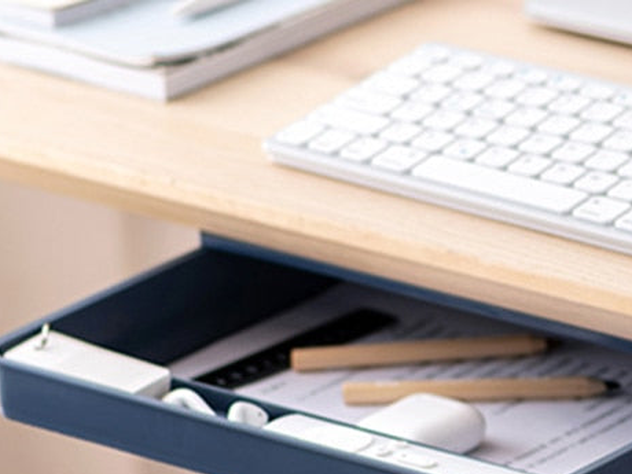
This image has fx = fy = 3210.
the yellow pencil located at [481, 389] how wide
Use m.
Edge to edge, the yellow pencil located at [481, 389] spans 0.01m.

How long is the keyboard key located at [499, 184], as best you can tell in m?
Based on the photo, the length of the keyboard key located at [499, 184] is estimated at 0.09m.

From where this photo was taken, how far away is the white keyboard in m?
Measured from the camera, the white keyboard is 1.40m away.

